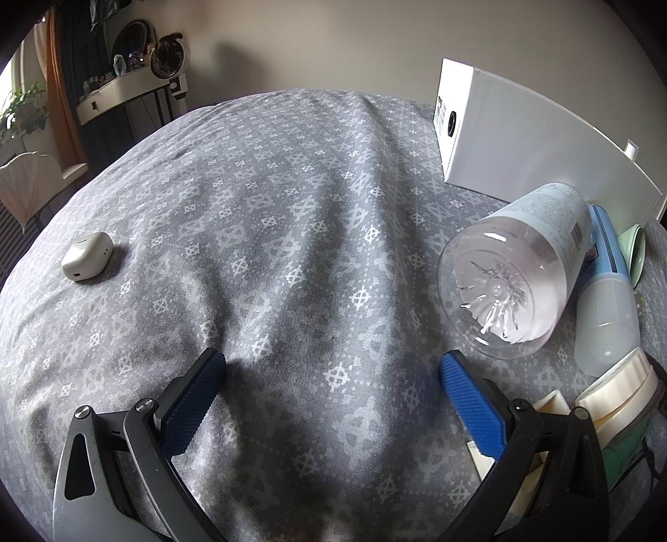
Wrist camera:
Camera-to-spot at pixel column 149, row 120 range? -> 1.030 metres
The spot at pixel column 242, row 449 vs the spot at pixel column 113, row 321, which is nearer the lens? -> the spot at pixel column 242, row 449
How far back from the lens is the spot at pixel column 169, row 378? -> 0.093 metres
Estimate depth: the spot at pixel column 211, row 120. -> 0.357 metres
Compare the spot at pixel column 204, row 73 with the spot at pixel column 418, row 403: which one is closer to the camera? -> the spot at pixel column 418, row 403
